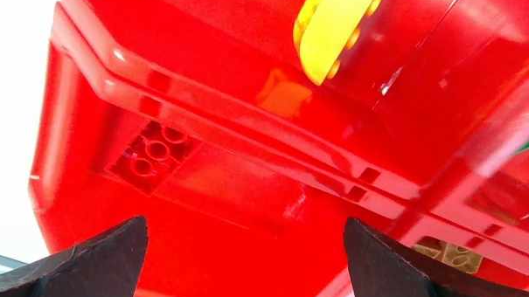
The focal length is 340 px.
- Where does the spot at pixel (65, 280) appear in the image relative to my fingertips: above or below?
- below
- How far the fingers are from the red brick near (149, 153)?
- approximately 8.0 centimetres
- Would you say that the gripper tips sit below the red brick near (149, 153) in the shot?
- yes
